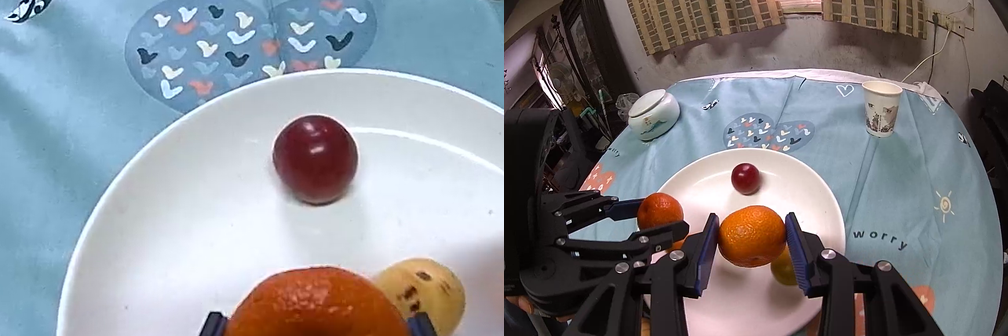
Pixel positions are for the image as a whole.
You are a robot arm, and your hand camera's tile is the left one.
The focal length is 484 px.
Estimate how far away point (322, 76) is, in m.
0.238
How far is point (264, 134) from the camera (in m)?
0.234
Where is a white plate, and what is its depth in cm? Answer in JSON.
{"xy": [128, 267], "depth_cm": 19.6}
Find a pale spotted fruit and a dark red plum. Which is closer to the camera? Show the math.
Pale spotted fruit: pixel (429, 298), depth ≈ 17.3 cm
Dark red plum: pixel (316, 159), depth ≈ 20.9 cm
Compare the depths: 17.3 < 20.9
Closer to the camera: pale spotted fruit
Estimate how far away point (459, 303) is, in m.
0.178
